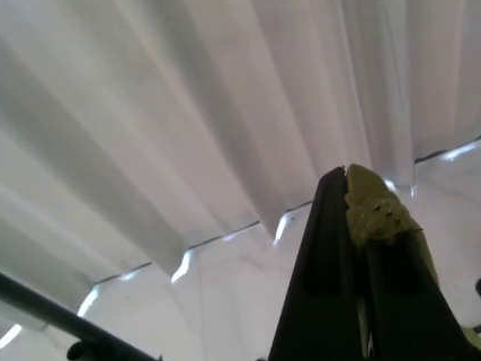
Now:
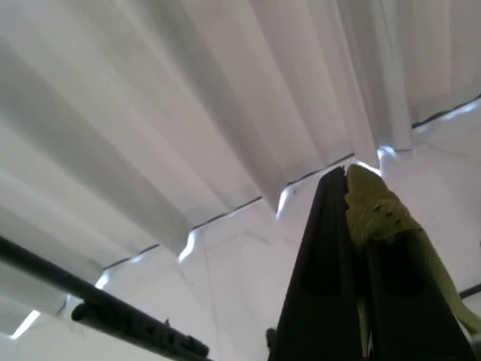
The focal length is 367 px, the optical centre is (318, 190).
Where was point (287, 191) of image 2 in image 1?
[286, 217]
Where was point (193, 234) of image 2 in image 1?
[188, 254]
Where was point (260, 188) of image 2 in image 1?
[259, 213]
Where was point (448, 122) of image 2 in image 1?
[450, 161]
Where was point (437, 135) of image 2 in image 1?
[438, 173]
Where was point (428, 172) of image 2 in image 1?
[427, 209]
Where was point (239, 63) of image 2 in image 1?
[249, 93]
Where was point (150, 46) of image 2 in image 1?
[163, 73]
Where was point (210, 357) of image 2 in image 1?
out of view
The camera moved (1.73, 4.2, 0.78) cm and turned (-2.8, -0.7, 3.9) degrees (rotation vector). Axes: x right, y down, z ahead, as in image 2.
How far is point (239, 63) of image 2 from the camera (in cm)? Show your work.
In image 1: (249, 93)
Lens distortion: small
Corrected for the turn = (249, 93) rotated by (2.8, 0.7, -3.9) degrees = (246, 79)
Parallax in y = 79 - 63 = 16 px
Pixels from centre = 79 - 190 = -111 px
Depth = (focal length * move down - pixels from centre * move ahead) / parallax = (367 * 4.2 - (-111) * 0.78) / 16 = (1541.4 - (-86.58)) / 16 = 1627.98 / 16 = 101.7 cm
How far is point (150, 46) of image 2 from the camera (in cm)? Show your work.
In image 1: (163, 73)
Lens distortion: small
Corrected for the turn = (163, 73) rotated by (2.8, 0.7, -3.9) degrees = (158, 64)
Parallax in y = 64 - 46 = 18 px
Pixels from centre = 64 - 190 = -126 px
Depth = (focal length * move down - pixels from centre * move ahead) / parallax = (367 * 4.2 - (-126) * 0.78) / 18 = (1541.4 - (-98.28)) / 18 = 1639.68 / 18 = 91.1 cm
